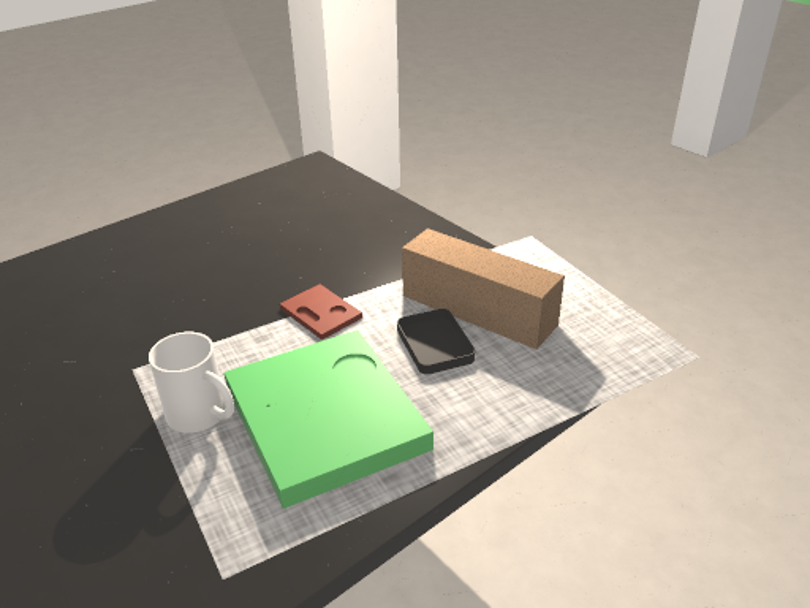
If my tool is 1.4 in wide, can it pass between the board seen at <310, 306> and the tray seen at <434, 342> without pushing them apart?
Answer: Yes
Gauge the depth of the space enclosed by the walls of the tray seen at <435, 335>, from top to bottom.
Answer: Approx. 0.6 in
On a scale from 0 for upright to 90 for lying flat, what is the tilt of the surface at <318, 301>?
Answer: Approx. 89 degrees
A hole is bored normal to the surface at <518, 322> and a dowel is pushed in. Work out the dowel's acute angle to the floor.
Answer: Approx. 0 degrees
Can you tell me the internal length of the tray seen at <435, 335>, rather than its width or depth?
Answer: Approx. 4.0 in
